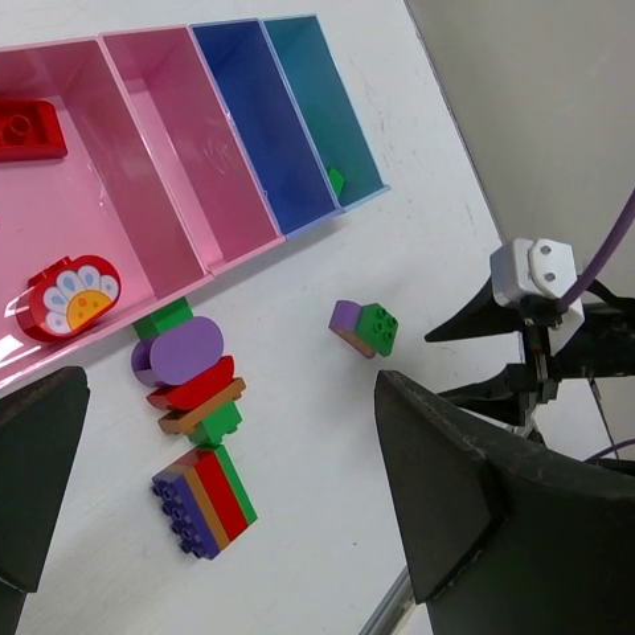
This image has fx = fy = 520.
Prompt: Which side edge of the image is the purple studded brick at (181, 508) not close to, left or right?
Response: right

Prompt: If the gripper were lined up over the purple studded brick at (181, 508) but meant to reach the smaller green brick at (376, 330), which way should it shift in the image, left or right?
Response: right

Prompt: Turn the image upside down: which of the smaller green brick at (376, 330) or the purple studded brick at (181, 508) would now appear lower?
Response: the smaller green brick

